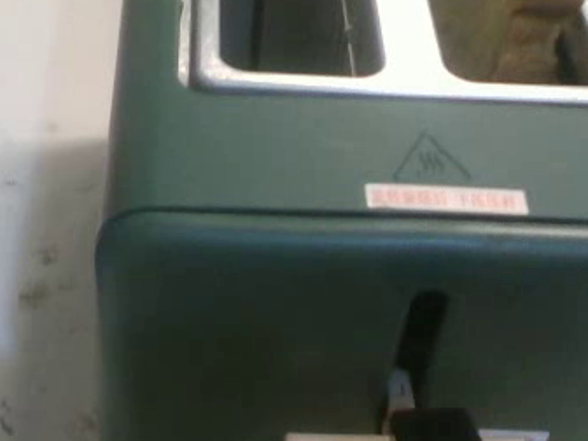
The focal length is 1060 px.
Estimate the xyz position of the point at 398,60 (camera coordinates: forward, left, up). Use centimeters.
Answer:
(23.1, -2.2, 3.4)

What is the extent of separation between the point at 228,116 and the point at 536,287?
0.068 metres

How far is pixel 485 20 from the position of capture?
0.881 ft

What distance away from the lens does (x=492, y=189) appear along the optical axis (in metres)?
0.203

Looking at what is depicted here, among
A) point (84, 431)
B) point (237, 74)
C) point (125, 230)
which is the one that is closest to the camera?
point (125, 230)

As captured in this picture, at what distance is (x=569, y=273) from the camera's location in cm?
19.9

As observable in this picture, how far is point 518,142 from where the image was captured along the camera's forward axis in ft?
0.705

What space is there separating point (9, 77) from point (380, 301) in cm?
31.4

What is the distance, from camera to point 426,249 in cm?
19.4

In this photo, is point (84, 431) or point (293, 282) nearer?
point (293, 282)

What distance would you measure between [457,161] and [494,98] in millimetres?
23

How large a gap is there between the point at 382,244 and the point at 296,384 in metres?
0.040

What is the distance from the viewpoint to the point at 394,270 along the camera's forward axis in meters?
0.195

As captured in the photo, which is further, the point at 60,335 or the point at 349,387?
the point at 60,335

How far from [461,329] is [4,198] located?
255 millimetres

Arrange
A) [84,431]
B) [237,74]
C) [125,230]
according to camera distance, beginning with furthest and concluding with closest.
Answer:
[84,431] > [237,74] > [125,230]

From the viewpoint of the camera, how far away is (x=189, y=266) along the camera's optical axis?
0.192 metres

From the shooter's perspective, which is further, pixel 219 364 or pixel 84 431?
pixel 84 431

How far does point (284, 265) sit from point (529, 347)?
55 mm

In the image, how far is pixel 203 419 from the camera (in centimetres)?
22.2

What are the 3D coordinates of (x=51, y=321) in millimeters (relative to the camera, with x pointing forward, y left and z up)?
(372, 86, -36)

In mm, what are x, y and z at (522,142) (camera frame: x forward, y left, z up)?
(215, -45, 15)

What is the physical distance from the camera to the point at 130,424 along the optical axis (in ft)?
0.731
